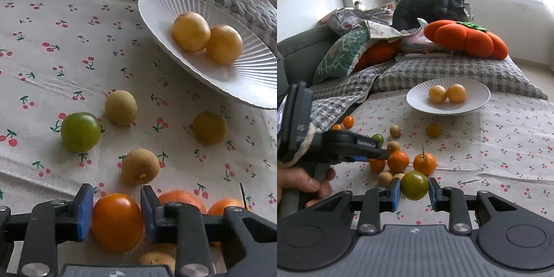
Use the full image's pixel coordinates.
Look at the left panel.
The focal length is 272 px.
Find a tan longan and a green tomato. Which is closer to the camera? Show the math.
Tan longan: at (121, 107), depth ≈ 20.8 cm
Green tomato: at (80, 132), depth ≈ 18.0 cm
Compare the depths: 18.0 < 20.8
Answer: green tomato
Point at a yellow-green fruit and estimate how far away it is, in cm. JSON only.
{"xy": [210, 127], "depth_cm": 22.9}
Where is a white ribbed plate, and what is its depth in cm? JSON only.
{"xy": [250, 77], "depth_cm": 30.8}
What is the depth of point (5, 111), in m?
0.191
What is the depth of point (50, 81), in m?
0.223
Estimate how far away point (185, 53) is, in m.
0.299
